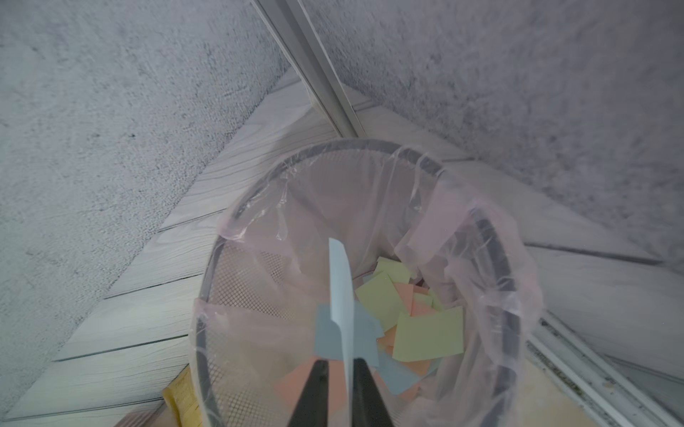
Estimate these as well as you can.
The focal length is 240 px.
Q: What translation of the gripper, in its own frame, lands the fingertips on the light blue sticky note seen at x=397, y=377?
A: right by 2.2 in, down by 6.3 in, forward by 3.8 in
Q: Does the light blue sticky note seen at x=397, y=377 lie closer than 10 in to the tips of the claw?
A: yes
